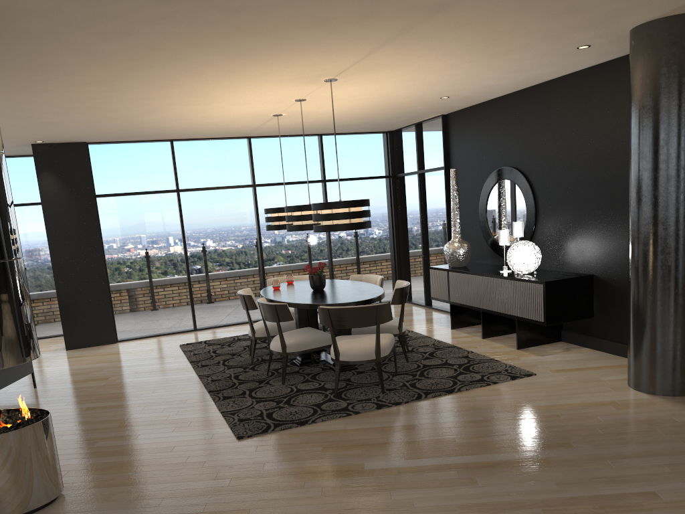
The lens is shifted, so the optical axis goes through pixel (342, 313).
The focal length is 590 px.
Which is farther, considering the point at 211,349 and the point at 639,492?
the point at 211,349

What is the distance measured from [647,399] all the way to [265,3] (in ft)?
12.6

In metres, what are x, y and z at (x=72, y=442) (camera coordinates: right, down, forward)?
(-2.10, 1.00, 4.60)

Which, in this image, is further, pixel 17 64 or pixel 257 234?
pixel 257 234

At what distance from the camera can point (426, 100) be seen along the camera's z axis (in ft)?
22.1

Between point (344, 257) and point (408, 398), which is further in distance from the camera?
point (344, 257)

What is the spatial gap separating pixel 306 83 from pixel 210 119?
1.94 metres

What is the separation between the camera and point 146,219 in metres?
8.29

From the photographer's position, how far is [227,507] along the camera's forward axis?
3.37 m

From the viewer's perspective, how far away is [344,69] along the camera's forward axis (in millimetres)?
4889

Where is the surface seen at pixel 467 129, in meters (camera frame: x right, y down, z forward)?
(1.60, -2.34, 7.52)

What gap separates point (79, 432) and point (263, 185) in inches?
196

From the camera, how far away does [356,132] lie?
9.13m

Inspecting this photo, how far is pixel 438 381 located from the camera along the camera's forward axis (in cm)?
531

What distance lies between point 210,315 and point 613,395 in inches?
231

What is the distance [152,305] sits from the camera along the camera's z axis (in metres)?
8.49

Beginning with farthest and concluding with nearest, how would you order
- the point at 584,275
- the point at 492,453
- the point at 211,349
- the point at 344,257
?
the point at 344,257, the point at 211,349, the point at 584,275, the point at 492,453

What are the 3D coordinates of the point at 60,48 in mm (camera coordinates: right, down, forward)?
(-1758, -1652, 3682)

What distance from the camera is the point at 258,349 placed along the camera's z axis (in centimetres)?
715

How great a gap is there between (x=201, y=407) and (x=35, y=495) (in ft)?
5.95

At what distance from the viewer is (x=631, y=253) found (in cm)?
460

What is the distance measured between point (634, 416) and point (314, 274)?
3.38m

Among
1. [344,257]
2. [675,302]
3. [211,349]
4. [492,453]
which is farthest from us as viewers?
[344,257]
